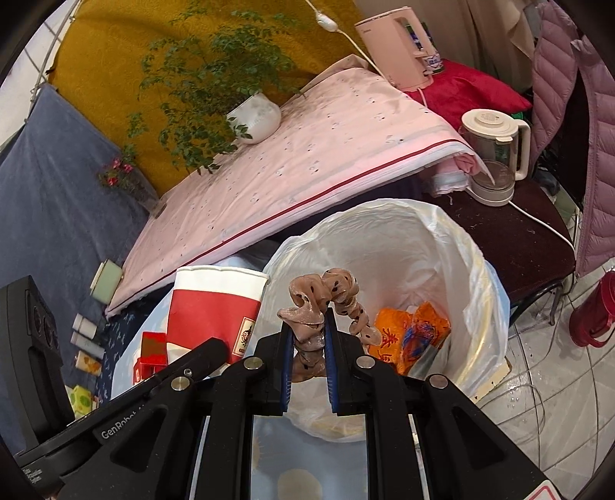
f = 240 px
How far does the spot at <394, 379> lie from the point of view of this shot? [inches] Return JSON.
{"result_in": 2.7}
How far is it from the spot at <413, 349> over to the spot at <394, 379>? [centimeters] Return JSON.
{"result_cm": 30.4}
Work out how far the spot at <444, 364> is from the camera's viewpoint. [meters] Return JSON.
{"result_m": 0.252}
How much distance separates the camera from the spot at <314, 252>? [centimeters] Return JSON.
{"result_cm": 31.3}
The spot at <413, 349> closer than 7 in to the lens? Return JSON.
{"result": false}
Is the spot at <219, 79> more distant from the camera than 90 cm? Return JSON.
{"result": false}
